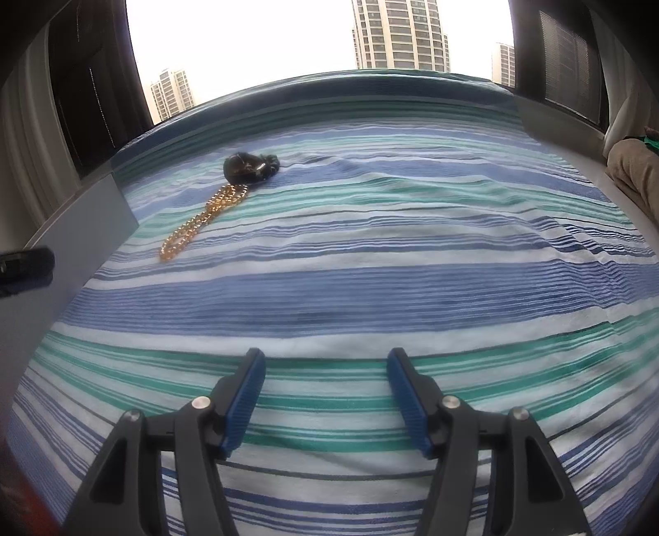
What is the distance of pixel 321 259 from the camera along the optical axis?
19.1cm

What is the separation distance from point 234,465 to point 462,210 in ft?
0.87

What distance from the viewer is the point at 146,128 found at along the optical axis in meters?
0.58

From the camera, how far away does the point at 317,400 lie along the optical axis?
0.392ft

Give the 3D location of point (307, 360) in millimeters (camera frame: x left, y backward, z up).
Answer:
(10, -136, -43)

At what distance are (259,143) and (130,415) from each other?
54.5 cm

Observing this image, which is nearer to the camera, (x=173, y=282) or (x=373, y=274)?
(x=373, y=274)

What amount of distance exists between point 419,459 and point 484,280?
12.5 centimetres

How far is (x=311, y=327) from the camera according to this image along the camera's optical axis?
0.494 ft

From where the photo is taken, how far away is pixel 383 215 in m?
0.22

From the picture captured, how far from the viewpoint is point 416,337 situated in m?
0.14

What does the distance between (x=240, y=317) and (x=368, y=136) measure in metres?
0.40

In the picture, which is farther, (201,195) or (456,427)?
(201,195)

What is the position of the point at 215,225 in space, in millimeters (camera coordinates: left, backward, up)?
(121, -253, 62)

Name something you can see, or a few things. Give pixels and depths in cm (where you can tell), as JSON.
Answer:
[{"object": "bed cover", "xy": [412, 256], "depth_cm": 18.0}, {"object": "bracelet", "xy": [249, 167]}, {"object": "necklace", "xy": [202, 221]}]

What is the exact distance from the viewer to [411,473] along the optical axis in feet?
0.28

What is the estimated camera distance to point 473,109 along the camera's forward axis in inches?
17.58

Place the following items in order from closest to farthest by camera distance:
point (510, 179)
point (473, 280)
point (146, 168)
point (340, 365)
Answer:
point (340, 365) → point (473, 280) → point (510, 179) → point (146, 168)
